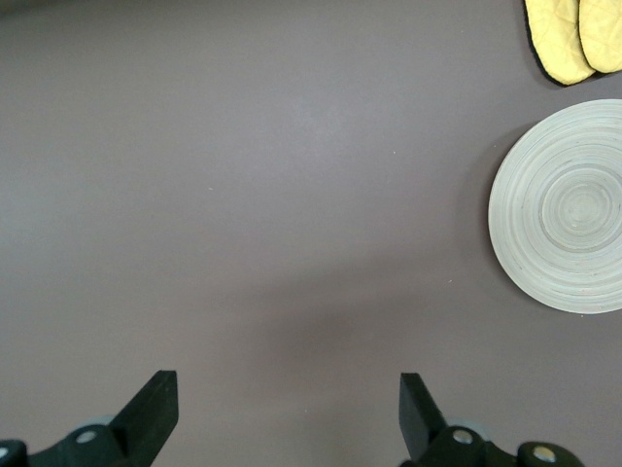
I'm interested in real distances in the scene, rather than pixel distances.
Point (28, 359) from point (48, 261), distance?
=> Between point (28, 359) and point (48, 261), the distance is 174 mm.
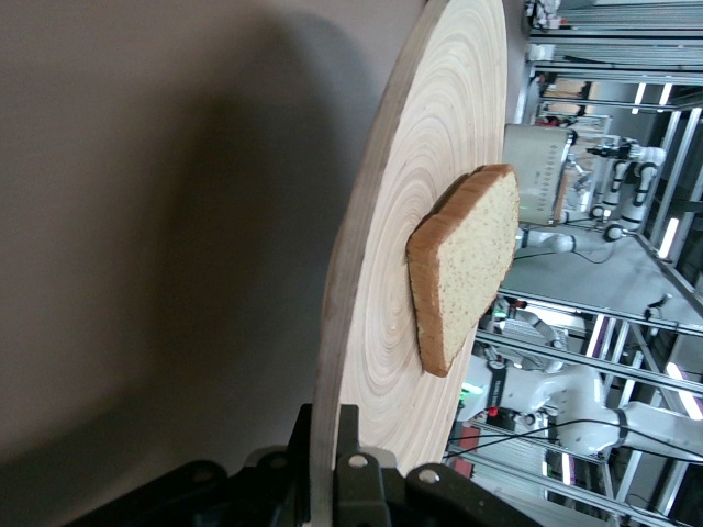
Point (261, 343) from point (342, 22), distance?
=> Between point (261, 343) and point (342, 22), the distance is 185 mm.
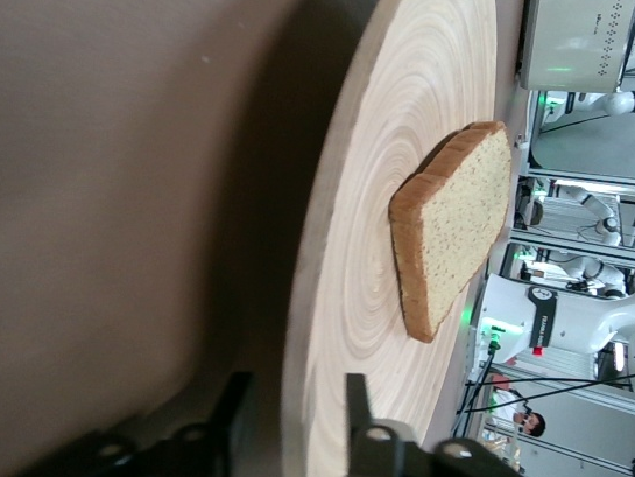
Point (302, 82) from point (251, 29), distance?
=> Between point (302, 82) and point (251, 29), the distance is 34 mm.
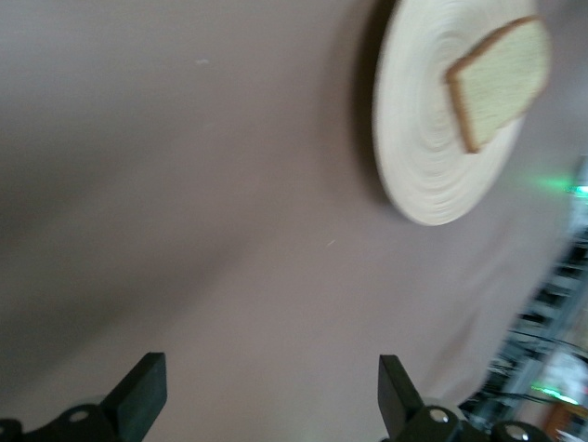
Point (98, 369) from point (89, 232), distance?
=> Between point (98, 369) and point (89, 232), the distance is 106 mm.
